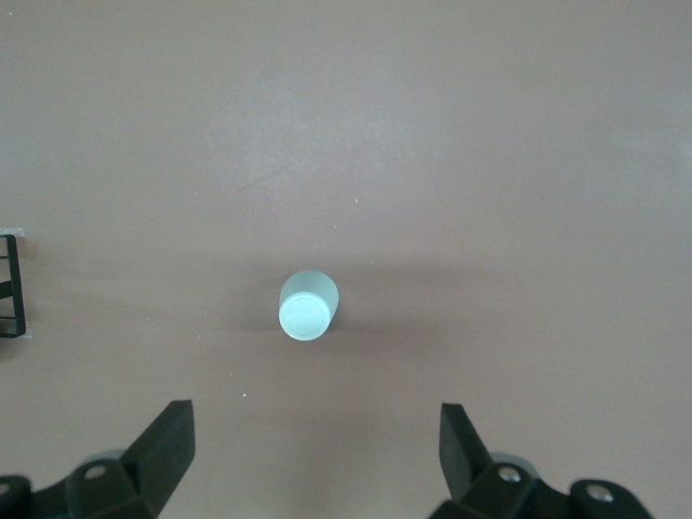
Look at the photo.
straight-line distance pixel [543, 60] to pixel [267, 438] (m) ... 0.60
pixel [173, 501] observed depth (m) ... 0.59
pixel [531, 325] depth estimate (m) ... 0.56
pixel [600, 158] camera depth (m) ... 0.52
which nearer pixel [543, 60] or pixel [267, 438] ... pixel [543, 60]
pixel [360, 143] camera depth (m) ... 0.51
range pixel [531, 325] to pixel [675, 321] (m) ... 0.20
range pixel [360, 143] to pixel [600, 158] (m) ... 0.30
